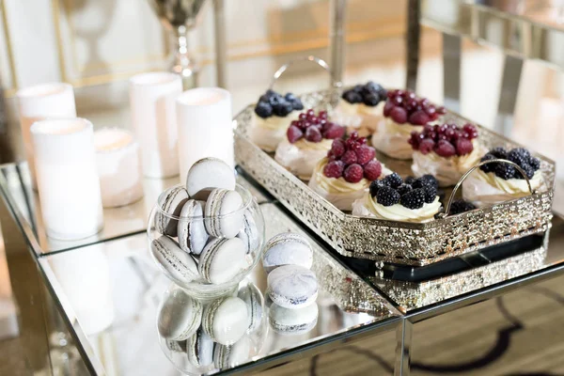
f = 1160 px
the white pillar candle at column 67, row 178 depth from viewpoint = 125.5 cm
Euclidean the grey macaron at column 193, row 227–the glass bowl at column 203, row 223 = 1.1 cm
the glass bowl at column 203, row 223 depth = 108.8 cm
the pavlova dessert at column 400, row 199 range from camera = 120.2 cm
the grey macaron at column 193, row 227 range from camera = 108.3 cm
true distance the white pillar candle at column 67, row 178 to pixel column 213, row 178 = 20.8 cm
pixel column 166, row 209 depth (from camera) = 110.4 cm
